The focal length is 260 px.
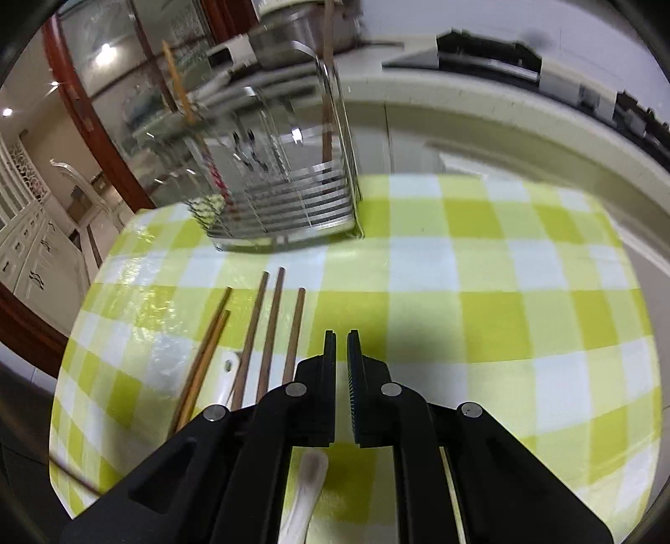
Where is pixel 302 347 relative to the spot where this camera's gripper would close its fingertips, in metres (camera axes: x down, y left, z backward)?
(0.016, 0.027, -0.055)

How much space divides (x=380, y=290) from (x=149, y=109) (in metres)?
2.877

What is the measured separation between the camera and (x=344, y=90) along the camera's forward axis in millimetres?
310

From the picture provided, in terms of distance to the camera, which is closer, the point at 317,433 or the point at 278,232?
the point at 317,433

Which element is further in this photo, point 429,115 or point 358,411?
point 429,115

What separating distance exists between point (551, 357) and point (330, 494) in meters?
0.182

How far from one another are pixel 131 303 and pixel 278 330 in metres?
0.227

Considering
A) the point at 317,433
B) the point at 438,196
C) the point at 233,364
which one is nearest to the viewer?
the point at 317,433

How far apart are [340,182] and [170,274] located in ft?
0.749

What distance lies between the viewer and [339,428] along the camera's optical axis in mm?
146

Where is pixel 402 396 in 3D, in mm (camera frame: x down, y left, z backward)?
(38, -21, -75)

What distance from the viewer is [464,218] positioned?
22.6cm

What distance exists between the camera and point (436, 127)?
30.9 cm

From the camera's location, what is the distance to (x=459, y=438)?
59 millimetres

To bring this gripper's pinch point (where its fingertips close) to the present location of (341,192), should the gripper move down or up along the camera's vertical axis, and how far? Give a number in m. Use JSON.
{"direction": "up", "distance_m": 0.102}

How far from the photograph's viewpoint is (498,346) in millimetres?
154

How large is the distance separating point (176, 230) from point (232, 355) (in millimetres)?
232

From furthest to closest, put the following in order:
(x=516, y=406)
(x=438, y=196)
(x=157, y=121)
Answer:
(x=157, y=121)
(x=438, y=196)
(x=516, y=406)

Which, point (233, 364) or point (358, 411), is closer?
point (358, 411)

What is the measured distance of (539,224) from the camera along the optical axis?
203mm

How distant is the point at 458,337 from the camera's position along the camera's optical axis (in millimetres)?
165

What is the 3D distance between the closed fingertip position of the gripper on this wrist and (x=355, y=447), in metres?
0.073

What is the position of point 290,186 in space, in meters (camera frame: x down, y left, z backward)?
(-0.068, 0.035, -0.183)

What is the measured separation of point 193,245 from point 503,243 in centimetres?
34.2

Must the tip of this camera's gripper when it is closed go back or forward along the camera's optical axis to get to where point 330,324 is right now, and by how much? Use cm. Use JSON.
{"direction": "forward", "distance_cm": 6.2}

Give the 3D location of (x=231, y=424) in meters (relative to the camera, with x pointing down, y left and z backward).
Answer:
(0.043, 0.031, -0.062)

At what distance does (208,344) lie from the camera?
19.9cm
